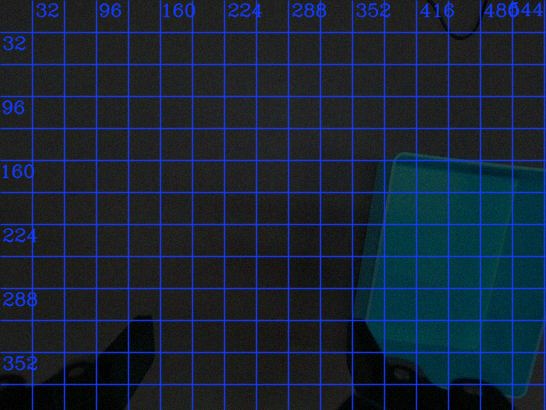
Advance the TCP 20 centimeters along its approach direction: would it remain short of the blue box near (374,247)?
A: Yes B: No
A
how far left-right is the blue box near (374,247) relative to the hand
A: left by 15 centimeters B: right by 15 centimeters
B
